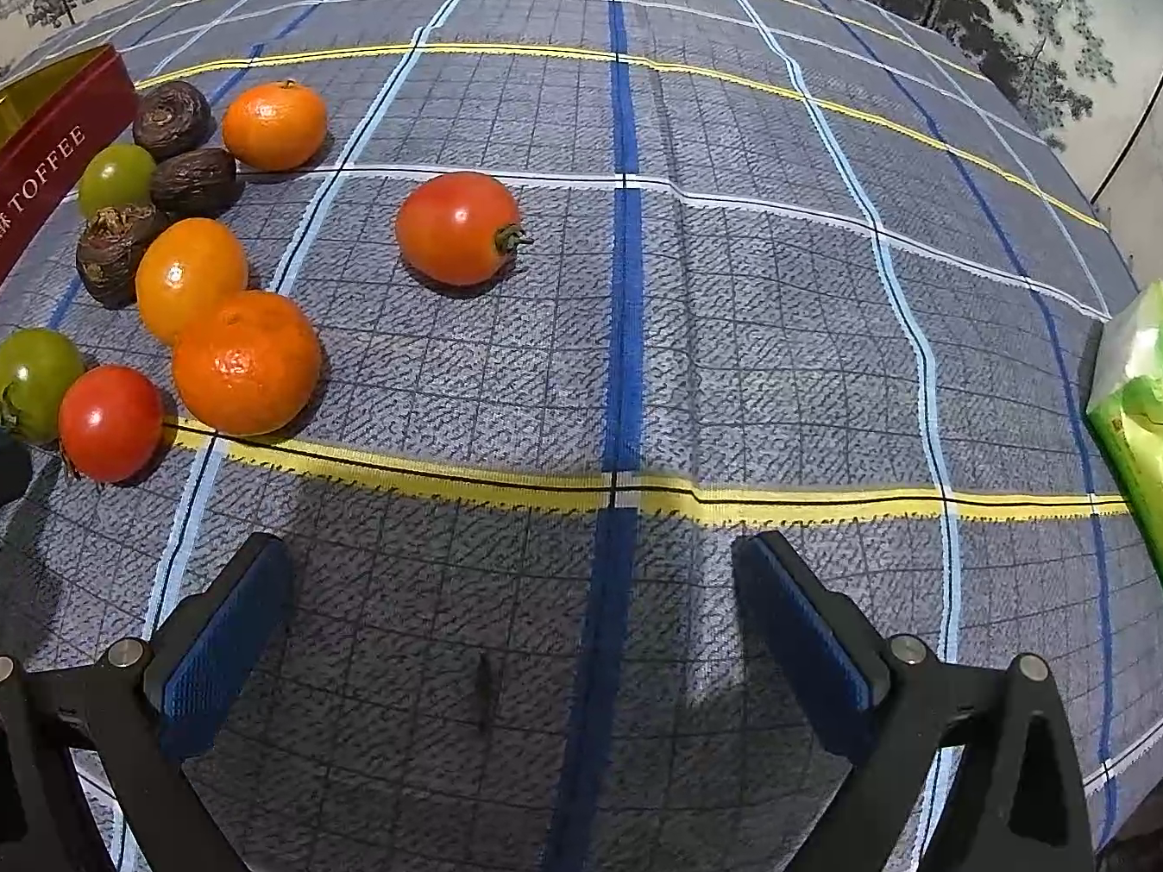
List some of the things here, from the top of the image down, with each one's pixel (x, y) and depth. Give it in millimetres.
- dark brown dried fruit: [172, 118]; 184 mm
- green tomato: [119, 174]; 152 mm
- dark brown dried fruit: [202, 182]; 157 mm
- red tomato: [456, 229]; 132 mm
- dark brown dried fruit: [111, 246]; 140 mm
- red tomato: [110, 418]; 107 mm

